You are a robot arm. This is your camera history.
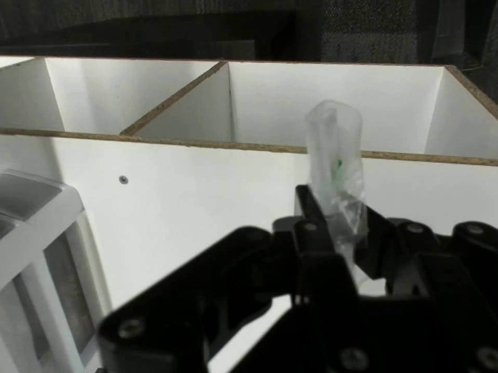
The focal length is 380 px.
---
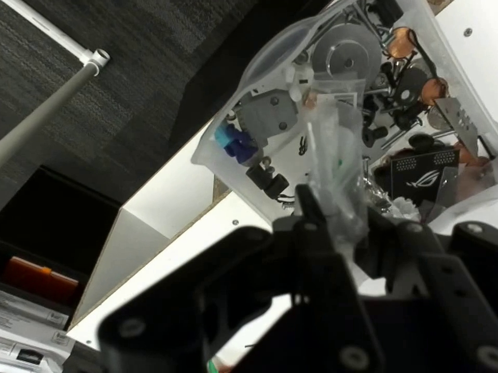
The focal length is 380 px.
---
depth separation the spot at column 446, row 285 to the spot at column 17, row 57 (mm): 1036
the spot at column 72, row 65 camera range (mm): 1143
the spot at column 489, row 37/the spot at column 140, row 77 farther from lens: spot at column 140, row 77
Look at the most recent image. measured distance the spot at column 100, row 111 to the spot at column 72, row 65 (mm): 154
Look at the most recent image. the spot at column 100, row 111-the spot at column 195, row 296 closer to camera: spot at column 195, row 296
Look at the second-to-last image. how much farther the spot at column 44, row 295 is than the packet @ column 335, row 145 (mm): 139
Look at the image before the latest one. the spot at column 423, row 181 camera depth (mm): 270
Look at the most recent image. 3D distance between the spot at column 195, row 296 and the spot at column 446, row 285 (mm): 60
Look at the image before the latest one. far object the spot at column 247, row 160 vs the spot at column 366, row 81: spot at column 366, row 81
